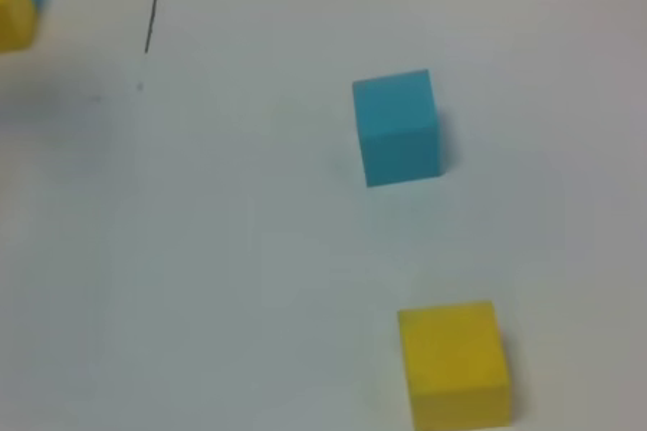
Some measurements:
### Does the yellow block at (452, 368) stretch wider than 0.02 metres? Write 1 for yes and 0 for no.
1

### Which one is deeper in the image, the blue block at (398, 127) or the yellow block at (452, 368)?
The more distant is the blue block.

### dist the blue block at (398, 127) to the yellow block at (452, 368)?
Looks like 13.5 centimetres.

